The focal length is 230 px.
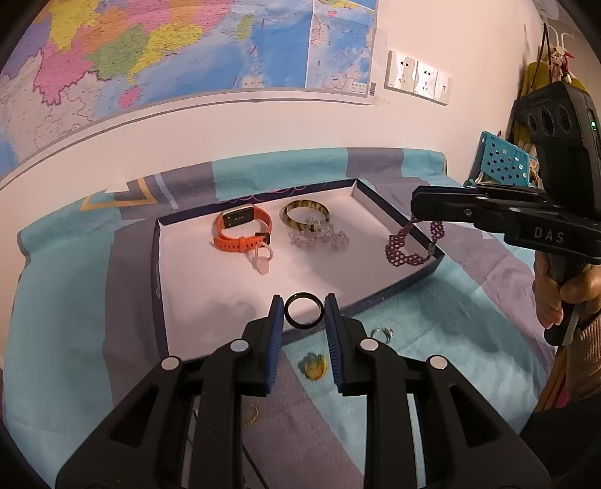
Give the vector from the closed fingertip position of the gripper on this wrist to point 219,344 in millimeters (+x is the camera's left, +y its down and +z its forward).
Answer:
(68, 49, 38)

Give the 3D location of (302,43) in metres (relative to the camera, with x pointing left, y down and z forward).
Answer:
(-0.001, -0.310, 0.261)

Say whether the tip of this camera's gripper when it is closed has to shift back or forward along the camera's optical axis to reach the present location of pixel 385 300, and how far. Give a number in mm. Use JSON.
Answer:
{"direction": "forward", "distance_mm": 88}

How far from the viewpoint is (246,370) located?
0.069 metres

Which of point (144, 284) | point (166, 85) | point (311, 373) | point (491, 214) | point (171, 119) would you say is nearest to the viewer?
point (491, 214)

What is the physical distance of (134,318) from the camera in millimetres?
169

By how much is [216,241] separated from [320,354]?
0.158 m

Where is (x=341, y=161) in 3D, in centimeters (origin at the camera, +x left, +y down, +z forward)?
(-7.5, -15.6, 41.8)

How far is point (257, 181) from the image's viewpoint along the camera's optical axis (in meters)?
0.366

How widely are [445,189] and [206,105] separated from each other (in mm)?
319

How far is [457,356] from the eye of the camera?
6.66 inches

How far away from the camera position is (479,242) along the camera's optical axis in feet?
1.005

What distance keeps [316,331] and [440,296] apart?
15.1 centimetres

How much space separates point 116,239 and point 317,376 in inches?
11.67

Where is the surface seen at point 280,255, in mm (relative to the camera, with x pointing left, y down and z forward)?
(24, 14, 251)

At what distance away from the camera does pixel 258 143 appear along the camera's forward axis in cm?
34.9

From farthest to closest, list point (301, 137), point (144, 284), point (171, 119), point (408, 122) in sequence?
1. point (408, 122)
2. point (301, 137)
3. point (171, 119)
4. point (144, 284)

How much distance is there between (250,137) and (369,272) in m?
0.270

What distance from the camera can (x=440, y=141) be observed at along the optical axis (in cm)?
53.6

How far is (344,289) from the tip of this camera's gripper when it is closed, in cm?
10.4

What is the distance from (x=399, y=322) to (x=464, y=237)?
220 mm

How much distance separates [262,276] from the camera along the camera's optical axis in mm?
228

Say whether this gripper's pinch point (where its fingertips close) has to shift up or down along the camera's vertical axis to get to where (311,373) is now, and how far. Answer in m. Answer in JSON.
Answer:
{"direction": "down", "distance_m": 0.064}

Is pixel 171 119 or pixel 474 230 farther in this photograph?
pixel 474 230

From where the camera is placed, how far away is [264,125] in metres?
0.333

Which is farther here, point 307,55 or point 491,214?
point 307,55

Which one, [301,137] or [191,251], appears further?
[301,137]
